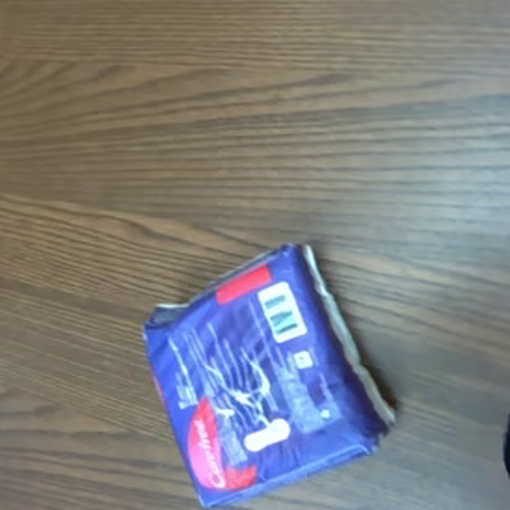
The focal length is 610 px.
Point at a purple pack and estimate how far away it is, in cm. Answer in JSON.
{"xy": [278, 408], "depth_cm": 35.6}
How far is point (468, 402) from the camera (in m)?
0.368
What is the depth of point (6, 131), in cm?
54.3
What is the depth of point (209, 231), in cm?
45.1
